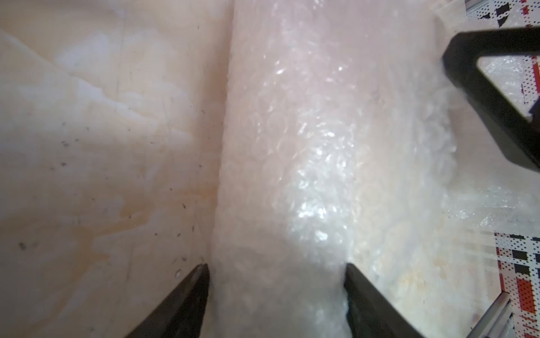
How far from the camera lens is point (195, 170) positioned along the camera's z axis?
0.115m

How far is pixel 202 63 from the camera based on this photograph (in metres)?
0.121

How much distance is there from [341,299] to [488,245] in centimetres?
58.6

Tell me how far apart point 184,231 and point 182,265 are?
0.017 metres

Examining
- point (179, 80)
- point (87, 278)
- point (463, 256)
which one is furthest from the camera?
point (463, 256)

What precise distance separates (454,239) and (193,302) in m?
0.420

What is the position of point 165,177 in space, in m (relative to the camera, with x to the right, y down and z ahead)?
(-0.060, 0.006, 0.107)

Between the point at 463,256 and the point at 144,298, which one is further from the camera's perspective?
the point at 463,256

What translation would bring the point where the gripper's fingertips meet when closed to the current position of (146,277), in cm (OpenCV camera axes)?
(-6.5, 0.4, 0.4)

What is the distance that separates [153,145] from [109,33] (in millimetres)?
58

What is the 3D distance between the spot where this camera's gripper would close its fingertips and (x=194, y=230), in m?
0.051

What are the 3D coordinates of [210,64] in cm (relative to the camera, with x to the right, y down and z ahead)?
(-4.0, -6.3, 12.4)

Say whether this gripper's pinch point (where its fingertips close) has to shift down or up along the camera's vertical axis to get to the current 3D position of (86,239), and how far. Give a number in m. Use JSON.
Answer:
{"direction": "up", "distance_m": 0.019}

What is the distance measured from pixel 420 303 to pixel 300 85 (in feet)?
1.018

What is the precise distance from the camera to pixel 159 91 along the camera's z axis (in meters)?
0.108

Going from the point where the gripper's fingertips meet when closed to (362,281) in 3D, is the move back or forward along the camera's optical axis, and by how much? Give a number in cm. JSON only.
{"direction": "back", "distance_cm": 1.7}

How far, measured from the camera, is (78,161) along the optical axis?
0.089 meters

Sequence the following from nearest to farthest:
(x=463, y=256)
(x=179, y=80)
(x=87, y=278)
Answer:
(x=87, y=278) < (x=179, y=80) < (x=463, y=256)

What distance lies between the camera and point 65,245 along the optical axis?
85mm

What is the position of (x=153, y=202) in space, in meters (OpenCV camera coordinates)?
(-0.064, 0.018, 0.103)

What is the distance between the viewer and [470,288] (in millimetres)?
337

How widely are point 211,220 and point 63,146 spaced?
0.255 feet

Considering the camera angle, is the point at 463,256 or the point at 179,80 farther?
the point at 463,256

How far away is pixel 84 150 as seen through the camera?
3.56 inches

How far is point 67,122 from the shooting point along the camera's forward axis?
8.8 centimetres

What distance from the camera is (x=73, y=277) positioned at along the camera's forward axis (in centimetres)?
8.5
